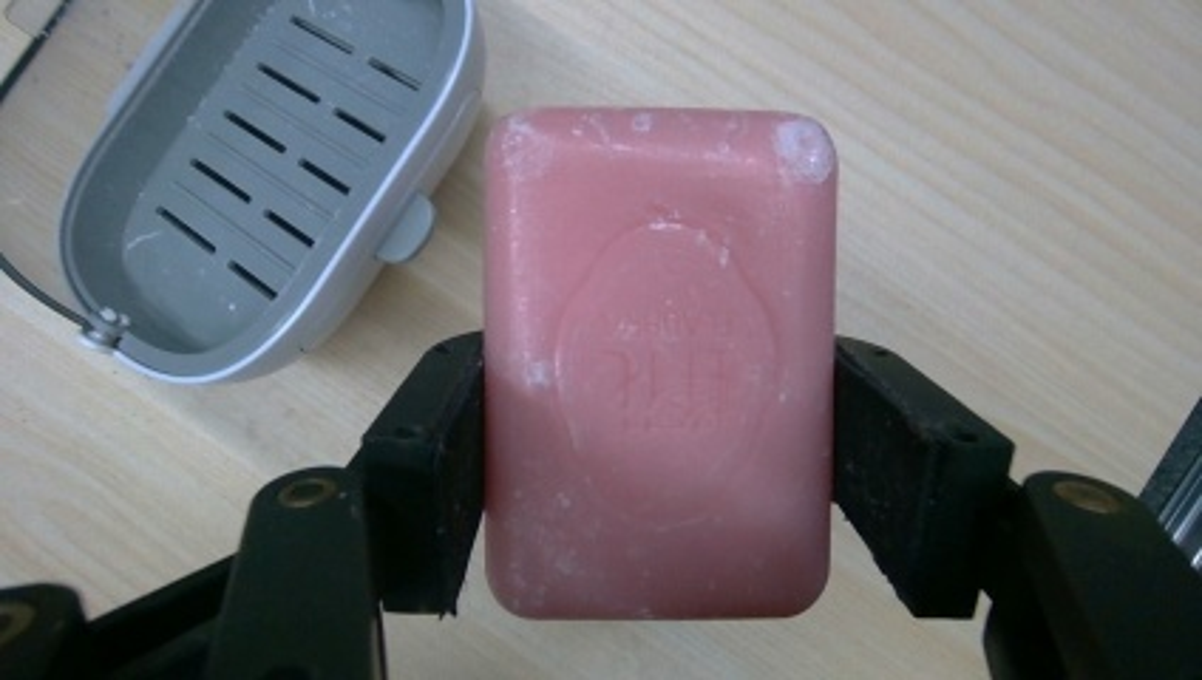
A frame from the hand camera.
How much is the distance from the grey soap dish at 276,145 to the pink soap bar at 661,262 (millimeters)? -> About 146 millimeters.
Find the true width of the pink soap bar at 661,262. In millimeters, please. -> 48 millimeters, roughly.
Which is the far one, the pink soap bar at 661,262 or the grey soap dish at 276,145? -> My answer is the grey soap dish.
